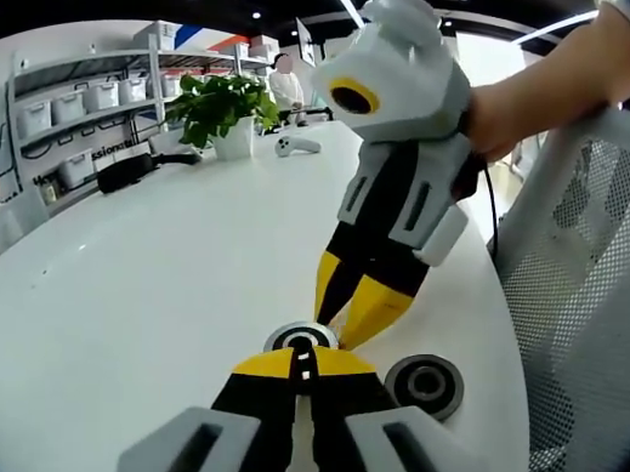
Query: How far from the camera would you say pixel column 414, row 123 is?
Result: Around 4 inches.
Query: Which is at a greater distance from the camera, pixel column 285, row 373 or pixel column 435, row 365?
Result: Pixel column 435, row 365.
Query: Let me know whether pixel column 402, row 336 is farther from the camera than 3 inches. True or false?
Result: True.
